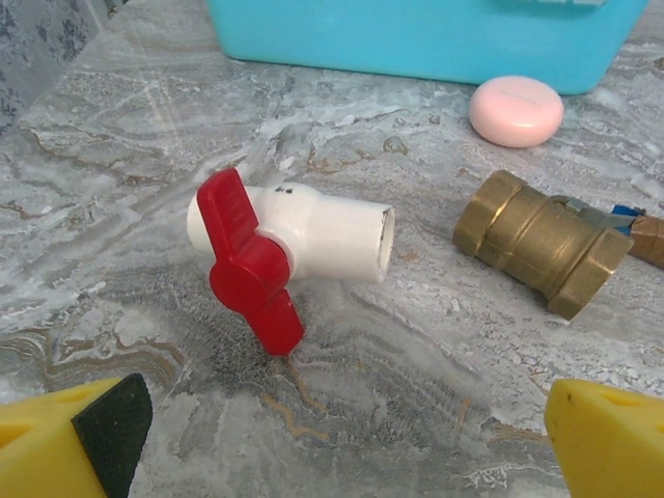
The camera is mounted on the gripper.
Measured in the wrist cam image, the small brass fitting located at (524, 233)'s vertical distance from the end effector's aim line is 1.2 cm up.
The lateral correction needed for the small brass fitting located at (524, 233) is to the right.
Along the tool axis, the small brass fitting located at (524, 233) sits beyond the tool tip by 7.1 cm.
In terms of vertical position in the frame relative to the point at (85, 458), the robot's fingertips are further up.
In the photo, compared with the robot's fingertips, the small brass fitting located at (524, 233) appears higher.
